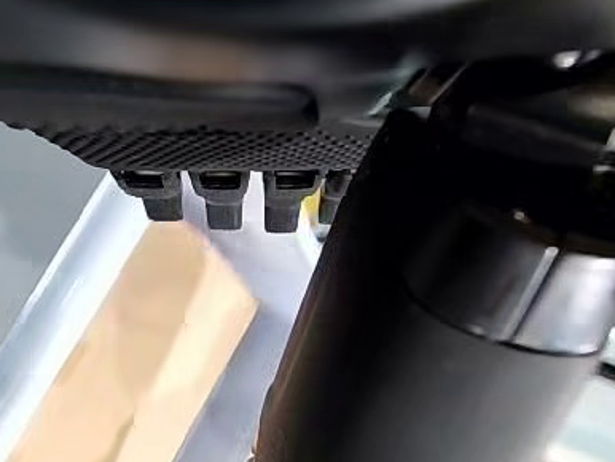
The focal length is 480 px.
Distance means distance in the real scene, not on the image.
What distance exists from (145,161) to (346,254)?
0.162ft

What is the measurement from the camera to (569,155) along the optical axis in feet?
0.212

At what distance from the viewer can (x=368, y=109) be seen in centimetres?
6.5

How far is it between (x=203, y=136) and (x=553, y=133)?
5.2cm

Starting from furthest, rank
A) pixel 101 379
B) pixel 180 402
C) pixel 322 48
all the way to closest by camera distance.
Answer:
pixel 180 402, pixel 101 379, pixel 322 48

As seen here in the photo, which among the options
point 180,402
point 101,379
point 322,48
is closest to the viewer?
point 322,48

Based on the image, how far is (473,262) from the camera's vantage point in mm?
56

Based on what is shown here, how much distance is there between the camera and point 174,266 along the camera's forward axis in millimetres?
387

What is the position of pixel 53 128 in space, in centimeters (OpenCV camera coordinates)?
(-3.7, -1.5, 6.8)

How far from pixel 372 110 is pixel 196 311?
1.299ft

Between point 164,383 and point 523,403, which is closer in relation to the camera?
point 523,403

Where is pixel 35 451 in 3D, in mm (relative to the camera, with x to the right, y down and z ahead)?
(-196, 159, 320)

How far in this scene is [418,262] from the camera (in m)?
0.058

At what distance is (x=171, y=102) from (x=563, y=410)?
0.210 ft

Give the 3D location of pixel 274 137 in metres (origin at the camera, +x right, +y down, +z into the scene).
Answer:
(-0.006, -0.016, 0.083)

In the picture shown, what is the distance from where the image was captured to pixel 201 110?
0.061 metres

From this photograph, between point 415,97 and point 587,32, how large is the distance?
19 mm

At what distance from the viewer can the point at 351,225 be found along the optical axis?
66 mm

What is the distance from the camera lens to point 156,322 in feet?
1.277

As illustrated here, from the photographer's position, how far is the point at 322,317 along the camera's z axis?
67 millimetres

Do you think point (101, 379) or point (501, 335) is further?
point (101, 379)
